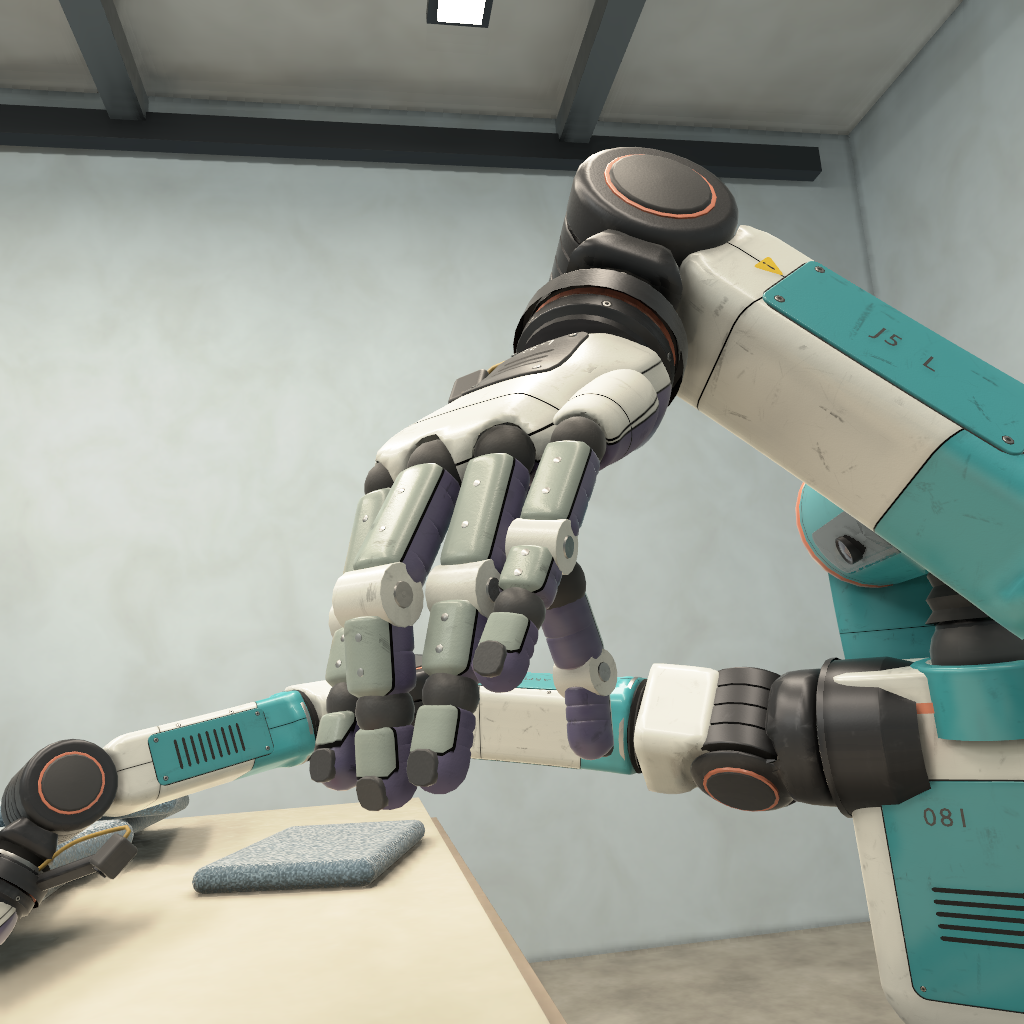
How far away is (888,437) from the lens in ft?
0.991

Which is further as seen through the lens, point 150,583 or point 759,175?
point 759,175

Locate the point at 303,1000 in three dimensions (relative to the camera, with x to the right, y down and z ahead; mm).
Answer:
(-220, 516, 902)

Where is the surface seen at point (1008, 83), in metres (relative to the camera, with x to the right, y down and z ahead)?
(2.184, -1.885, 3.761)

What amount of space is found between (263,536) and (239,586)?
0.250 m

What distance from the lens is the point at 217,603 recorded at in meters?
3.829

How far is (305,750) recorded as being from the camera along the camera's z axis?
2.596ft

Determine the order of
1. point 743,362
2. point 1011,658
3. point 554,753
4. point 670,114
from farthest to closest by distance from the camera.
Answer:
point 670,114 → point 554,753 → point 1011,658 → point 743,362

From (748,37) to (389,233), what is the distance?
1.999m

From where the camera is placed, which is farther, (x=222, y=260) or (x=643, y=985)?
(x=222, y=260)

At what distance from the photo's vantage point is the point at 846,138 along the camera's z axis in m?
4.971

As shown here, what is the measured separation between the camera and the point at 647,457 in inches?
170.48

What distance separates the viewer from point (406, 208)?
4404 millimetres

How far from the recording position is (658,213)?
331mm

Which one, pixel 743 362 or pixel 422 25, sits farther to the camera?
pixel 422 25

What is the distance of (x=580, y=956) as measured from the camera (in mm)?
3765

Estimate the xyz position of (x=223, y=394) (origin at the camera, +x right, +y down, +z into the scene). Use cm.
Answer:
(-136.2, -55.5, 403.7)

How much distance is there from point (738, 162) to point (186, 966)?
182.32 inches

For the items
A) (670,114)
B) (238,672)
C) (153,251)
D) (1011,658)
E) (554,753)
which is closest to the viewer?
(1011,658)

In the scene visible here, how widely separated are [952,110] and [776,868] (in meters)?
3.705

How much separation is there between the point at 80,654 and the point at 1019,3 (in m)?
4.929

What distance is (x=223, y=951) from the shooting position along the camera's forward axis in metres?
1.107

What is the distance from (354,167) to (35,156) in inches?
59.75
